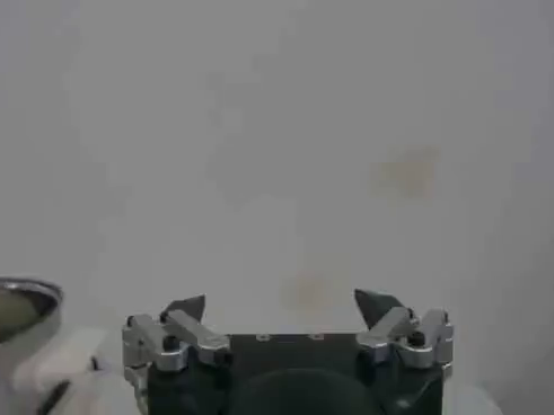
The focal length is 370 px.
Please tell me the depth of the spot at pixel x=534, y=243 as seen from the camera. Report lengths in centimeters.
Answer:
54.5
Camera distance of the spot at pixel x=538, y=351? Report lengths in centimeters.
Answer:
56.2
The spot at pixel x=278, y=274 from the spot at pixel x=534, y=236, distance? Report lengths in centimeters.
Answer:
38.0
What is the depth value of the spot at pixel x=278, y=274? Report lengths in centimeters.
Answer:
57.4
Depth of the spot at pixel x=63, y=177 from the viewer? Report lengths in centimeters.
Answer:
58.9
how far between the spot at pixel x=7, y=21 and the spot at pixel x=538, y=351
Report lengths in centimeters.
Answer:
97.5
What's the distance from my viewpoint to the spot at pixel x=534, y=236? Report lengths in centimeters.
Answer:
54.4
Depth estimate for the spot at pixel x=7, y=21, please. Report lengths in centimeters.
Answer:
57.1
